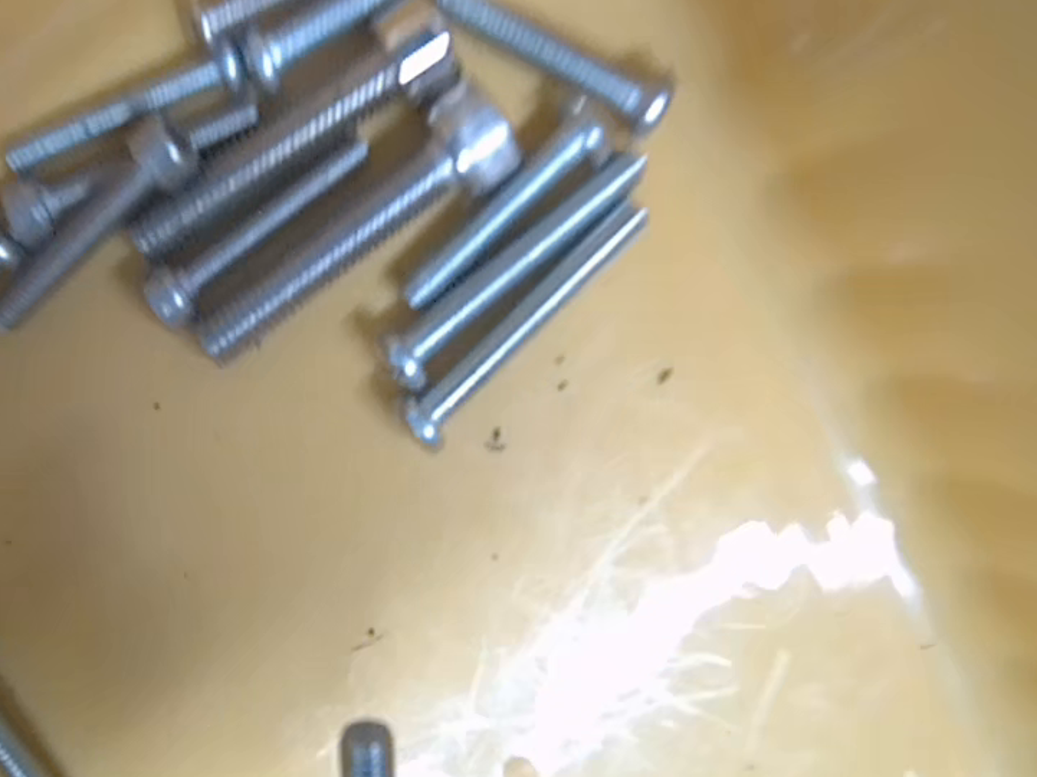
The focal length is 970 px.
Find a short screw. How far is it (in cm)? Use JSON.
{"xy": [632, 91], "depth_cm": 12.7}
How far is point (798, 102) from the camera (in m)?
0.118
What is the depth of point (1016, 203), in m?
0.097
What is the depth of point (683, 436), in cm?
13.8
